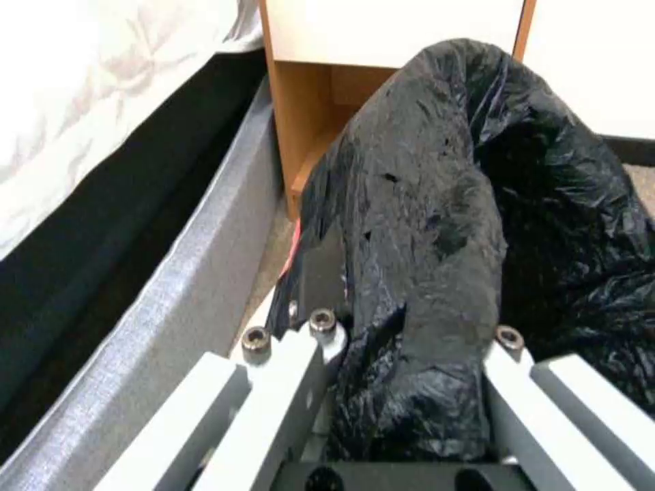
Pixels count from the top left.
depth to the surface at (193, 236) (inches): 18.9
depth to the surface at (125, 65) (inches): 13.0
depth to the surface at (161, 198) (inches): 17.5
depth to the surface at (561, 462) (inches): 2.4
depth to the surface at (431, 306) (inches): 3.5
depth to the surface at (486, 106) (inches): 6.0
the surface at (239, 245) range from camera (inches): 22.5
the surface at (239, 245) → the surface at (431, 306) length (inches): 20.3
